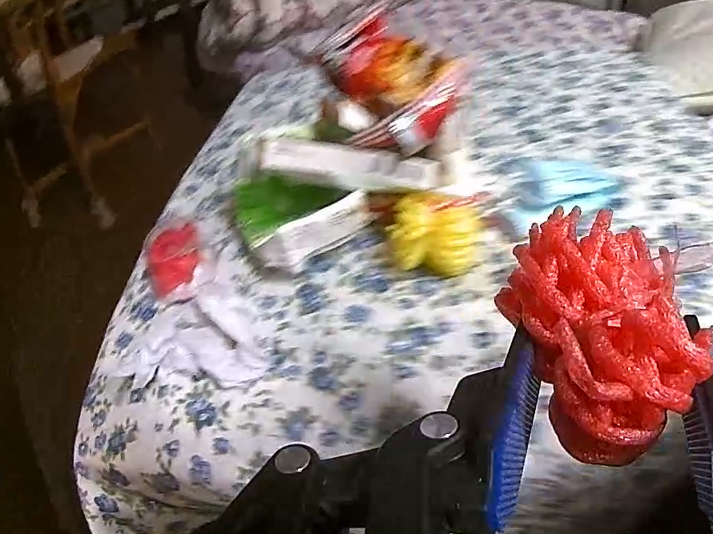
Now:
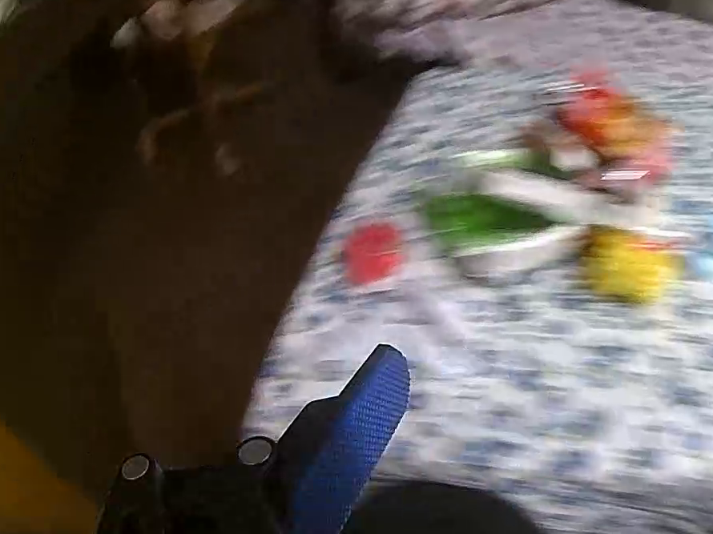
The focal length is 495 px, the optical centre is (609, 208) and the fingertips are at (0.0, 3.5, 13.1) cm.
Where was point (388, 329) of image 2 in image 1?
[176, 336]
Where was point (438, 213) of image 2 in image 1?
[241, 207]
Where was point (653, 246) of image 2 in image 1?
[449, 203]
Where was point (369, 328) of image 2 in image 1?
[161, 339]
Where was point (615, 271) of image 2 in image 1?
[411, 239]
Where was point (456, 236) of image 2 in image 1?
[254, 228]
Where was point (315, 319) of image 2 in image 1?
[125, 338]
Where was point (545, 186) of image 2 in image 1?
[324, 152]
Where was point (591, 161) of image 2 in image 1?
[374, 116]
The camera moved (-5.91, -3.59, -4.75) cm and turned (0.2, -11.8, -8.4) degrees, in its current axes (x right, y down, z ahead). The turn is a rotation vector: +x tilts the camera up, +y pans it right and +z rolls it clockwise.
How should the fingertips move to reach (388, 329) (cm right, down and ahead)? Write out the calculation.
Same point in image 1: (176, 336)
Lens distortion: too large to triangulate
Depth ≈ 29.0 cm
Right of the camera ≈ -14.3 cm
Down from the camera ≈ 7.8 cm
From the fingertips = (right, down, depth) − fingertips = (-14.3, 7.8, 29.0) − (0.0, 3.5, 13.1) = (-14.3, 4.3, 15.9) cm
Between the fingers? no
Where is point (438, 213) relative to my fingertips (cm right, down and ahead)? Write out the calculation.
Same point in image 1: (241, 207)
Lens distortion: too large to triangulate
Depth ≈ 33.9 cm
Right of the camera ≈ -12.2 cm
Down from the camera ≈ 0.4 cm
From the fingertips = (right, down, depth) − fingertips = (-12.2, 0.4, 33.9) − (0.0, 3.5, 13.1) = (-12.2, -3.1, 20.8) cm
Between the fingers? no
